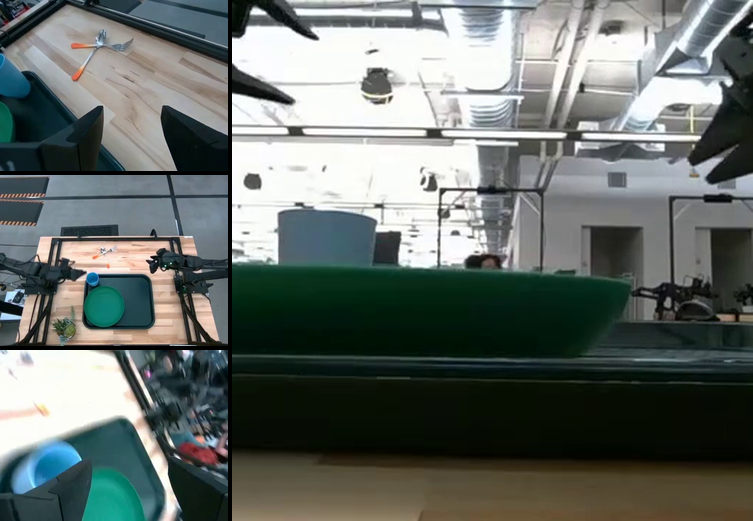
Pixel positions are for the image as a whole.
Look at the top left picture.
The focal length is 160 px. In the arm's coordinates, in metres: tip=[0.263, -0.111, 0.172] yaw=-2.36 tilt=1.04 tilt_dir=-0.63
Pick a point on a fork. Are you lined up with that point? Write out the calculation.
Fork: at (116, 46)
Going straight down, the gripper lands at: (155, 166)
Error right in the image ≈ -0.061 m
Error up in the image ≈ 0.294 m
Image right, in the arm's axes = (cos(yaw), sin(yaw)) = (cos(-2.36), sin(-2.36)) = (-0.710, -0.704)
Image up, in the arm's axes = (-sin(yaw), cos(yaw)) = (0.704, -0.710)
Move = error right × image right + error up × image up = -0.061 × (-0.710, -0.704) + 0.294 × (0.704, -0.710) = (0.250, -0.166) m
New position = tip + move = (0.263, -0.111) + (0.250, -0.166) = (0.513, -0.277) m
Distance to move = √(0.250² + (-0.166)²) = 0.300 m
Lined up (within 0.02 m)? 0.300 ≥ 0.02, so no
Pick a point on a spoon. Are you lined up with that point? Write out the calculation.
Spoon: at (89, 56)
Going straight down, the gripper lands at: (155, 166)
Error right in the image ≈ -0.139 m
Error up in the image ≈ 0.279 m
Image right, in the arm's axes = (cos(yaw), sin(yaw)) = (cos(-2.36), sin(-2.36)) = (-0.710, -0.704)
Image up, in the arm's axes = (-sin(yaw), cos(yaw)) = (0.704, -0.710)
Move = error right × image right + error up × image up = -0.139 × (-0.710, -0.704) + 0.279 × (0.704, -0.710) = (0.295, -0.100) m
New position = tip + move = (0.263, -0.111) + (0.295, -0.100) = (0.558, -0.211) m
Distance to move = √(0.295² + (-0.100)²) = 0.311 m
Lined up (within 0.02 m)? 0.311 ≥ 0.02, so no
